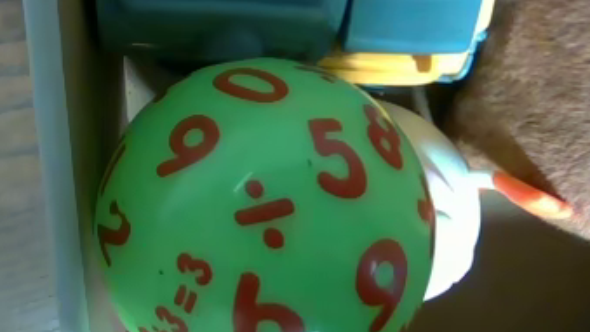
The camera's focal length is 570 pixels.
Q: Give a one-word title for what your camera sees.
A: Numbers
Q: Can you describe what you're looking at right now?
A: A green ball printed with red digits and maths symbols sits beside blue and yellow items, a white object with an orange tip, and something brown and fuzzy.
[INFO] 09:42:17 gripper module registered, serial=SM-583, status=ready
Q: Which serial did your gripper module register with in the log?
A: SM-583
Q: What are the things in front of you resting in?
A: A light-coloured box or bin
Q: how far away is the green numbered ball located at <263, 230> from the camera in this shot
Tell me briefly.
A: 4 in from the camera.
